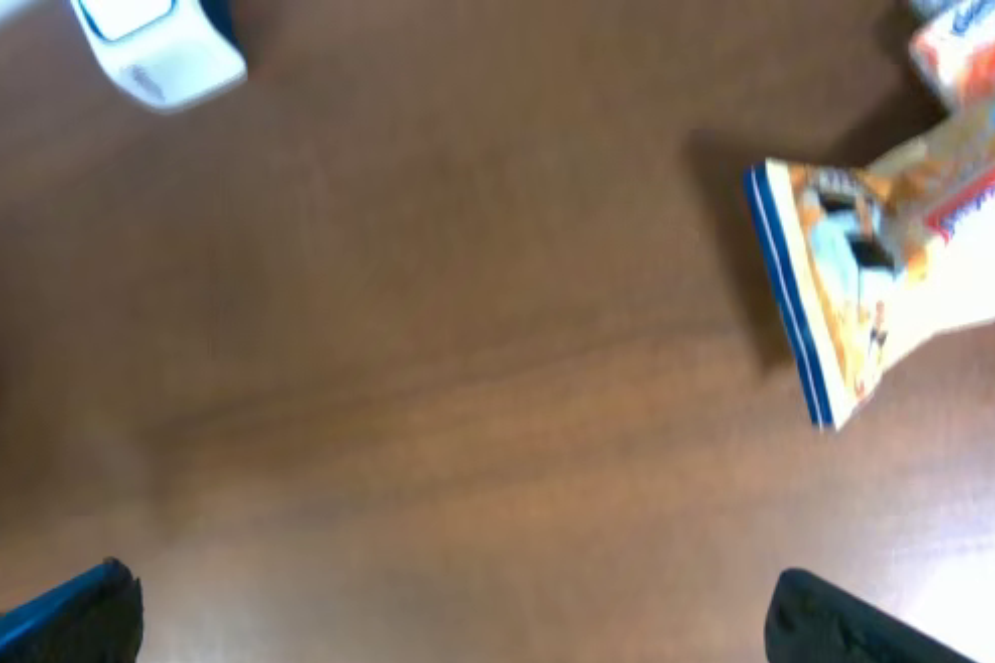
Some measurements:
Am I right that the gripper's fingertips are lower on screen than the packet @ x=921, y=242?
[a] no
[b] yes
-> b
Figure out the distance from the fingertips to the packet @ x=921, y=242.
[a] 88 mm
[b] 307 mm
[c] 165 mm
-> b
